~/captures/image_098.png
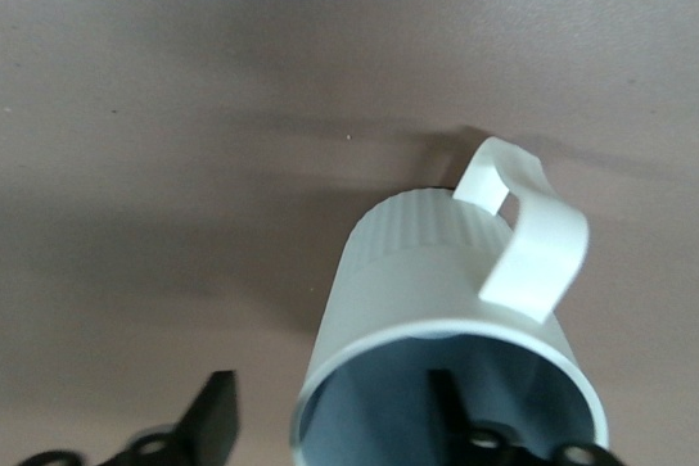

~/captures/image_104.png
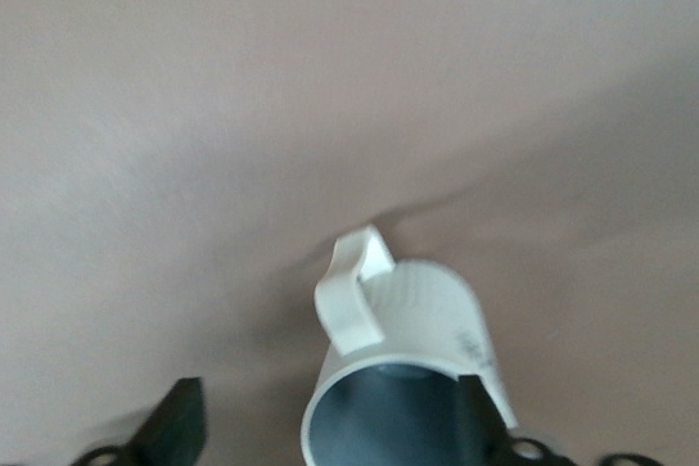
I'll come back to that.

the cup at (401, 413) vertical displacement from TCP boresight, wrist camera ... Down by 0.045 m
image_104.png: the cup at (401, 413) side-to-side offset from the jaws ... Right by 0.028 m
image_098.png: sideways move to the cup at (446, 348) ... Right by 0.045 m
